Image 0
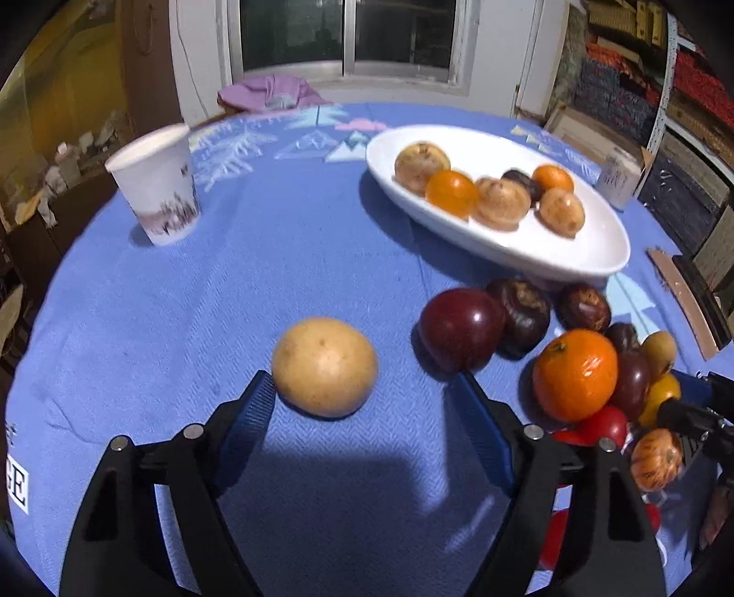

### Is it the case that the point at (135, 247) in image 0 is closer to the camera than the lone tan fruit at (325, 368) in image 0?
No.

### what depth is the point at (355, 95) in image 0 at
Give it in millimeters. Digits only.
1058

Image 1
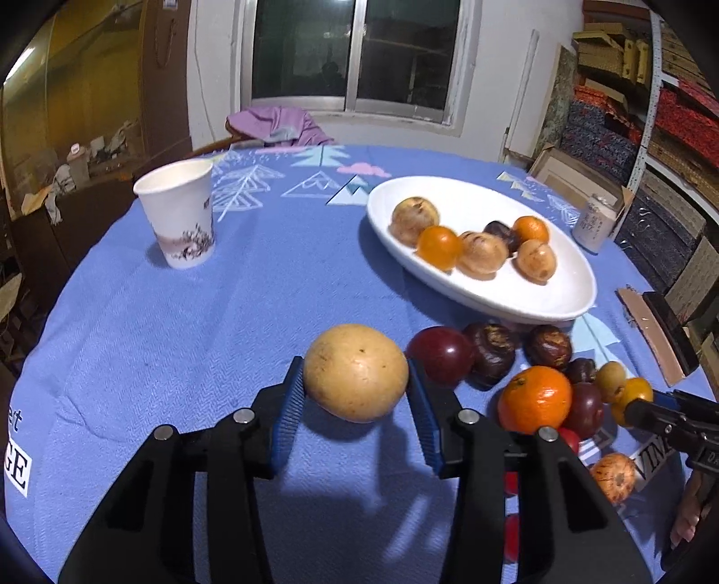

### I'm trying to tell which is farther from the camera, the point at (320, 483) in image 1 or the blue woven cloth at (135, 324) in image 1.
blue woven cloth at (135, 324) in image 1

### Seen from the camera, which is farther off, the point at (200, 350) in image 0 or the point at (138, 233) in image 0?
point at (138, 233) in image 0

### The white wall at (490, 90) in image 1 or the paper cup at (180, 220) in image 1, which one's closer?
paper cup

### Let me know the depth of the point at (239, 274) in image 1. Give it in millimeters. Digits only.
216

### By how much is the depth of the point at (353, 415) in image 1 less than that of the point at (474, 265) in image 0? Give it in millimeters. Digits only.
77

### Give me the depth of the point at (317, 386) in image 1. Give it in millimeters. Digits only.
104

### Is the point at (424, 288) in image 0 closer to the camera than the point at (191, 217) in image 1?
Yes.

